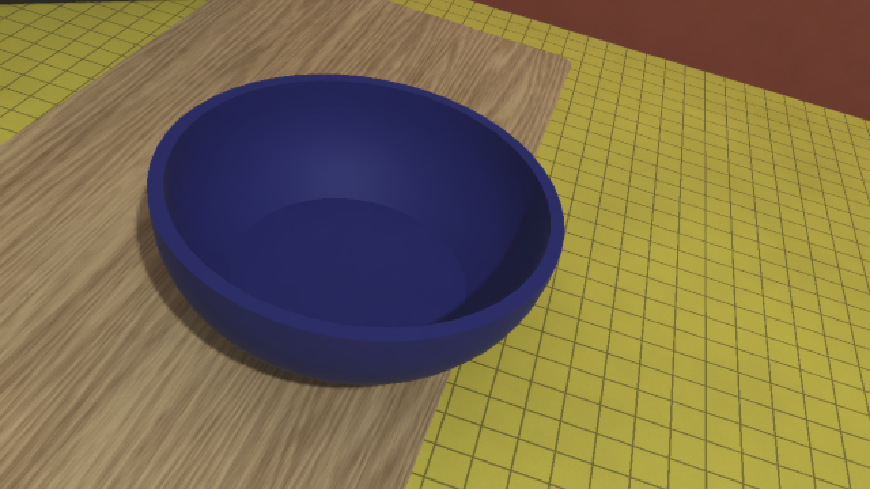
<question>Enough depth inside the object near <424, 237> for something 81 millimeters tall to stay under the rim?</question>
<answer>no</answer>
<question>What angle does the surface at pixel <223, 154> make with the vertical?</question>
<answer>about 20°</answer>
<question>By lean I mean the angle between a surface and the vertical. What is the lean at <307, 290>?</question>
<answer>about 90°</answer>
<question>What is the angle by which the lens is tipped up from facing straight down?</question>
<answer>about 49°</answer>
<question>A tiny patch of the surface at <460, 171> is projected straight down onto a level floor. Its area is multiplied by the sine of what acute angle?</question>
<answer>about 24°</answer>
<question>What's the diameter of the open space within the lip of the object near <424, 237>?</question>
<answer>about 126 millimeters</answer>
